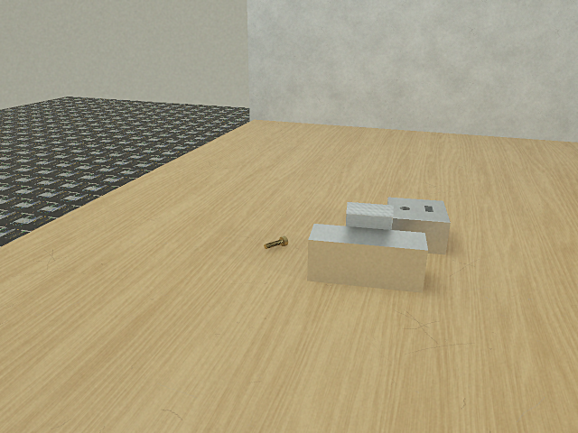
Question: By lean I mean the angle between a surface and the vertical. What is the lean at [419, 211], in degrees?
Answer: 89

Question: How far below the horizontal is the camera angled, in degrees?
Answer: 23

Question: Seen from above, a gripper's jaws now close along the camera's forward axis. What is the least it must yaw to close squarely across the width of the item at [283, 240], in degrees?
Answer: 36

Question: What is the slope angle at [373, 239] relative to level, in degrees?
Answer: 0

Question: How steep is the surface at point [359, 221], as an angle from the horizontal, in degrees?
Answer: 59

